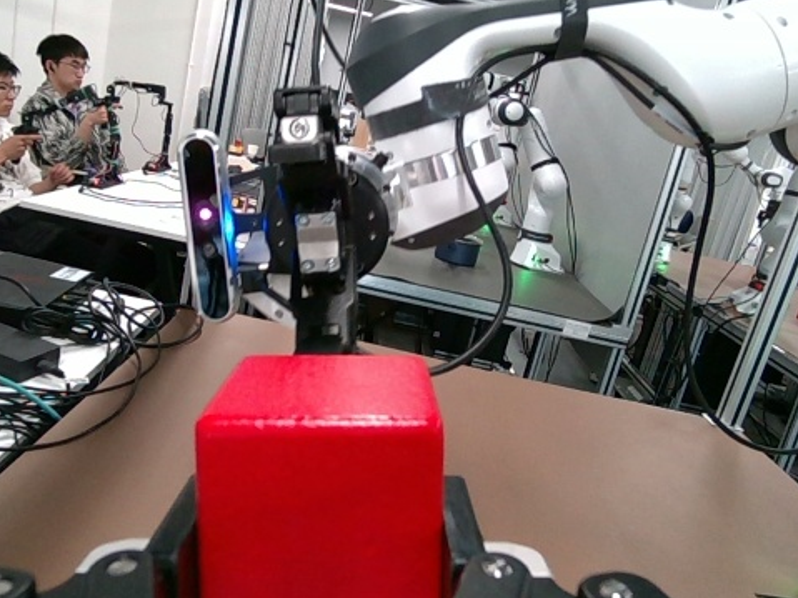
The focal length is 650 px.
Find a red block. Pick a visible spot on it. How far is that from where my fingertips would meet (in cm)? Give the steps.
Where the fingertips would meet: at (326, 509), depth: about 16.4 cm
Red block: at (319, 475), depth: about 12.5 cm
Ahead = object depth - fingertip depth = 12.5 - 16.4 = -3.9 cm
Right of the fingertips: about 0.1 cm
Down from the fingertips: about -2.2 cm
Distance = sqrt(ahead^2 + right^2 + down^2) = sqrt((-3.9)^2 + 0.1^2 + (-2.2)^2) = 4.5 cm
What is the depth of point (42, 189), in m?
2.486
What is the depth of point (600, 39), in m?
0.480
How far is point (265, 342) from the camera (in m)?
1.287
